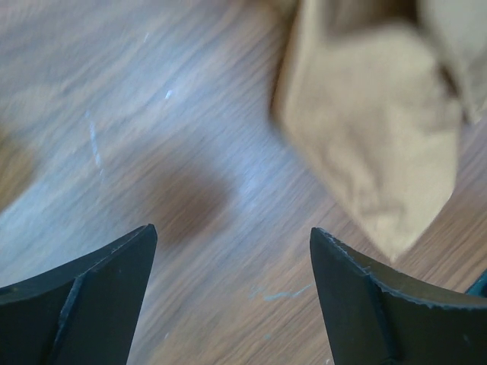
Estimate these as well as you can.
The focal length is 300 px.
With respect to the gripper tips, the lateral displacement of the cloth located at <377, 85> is 0.117m to the right.
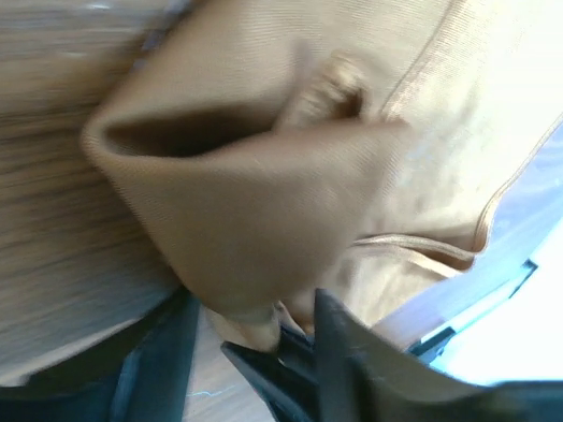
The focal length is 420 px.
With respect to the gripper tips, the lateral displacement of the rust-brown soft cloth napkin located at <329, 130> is 0.021m to the right.
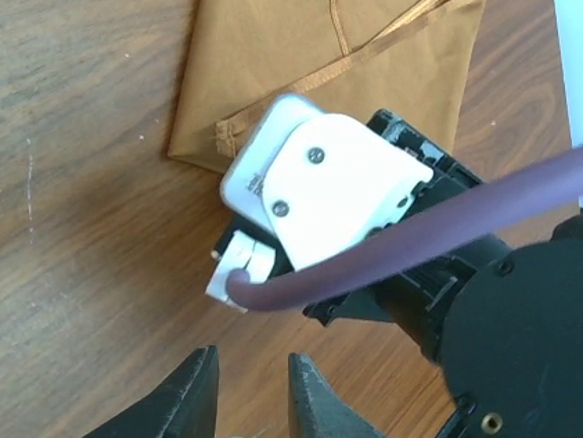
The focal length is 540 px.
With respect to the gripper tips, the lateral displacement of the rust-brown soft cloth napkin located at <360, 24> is 0.061m to the right.
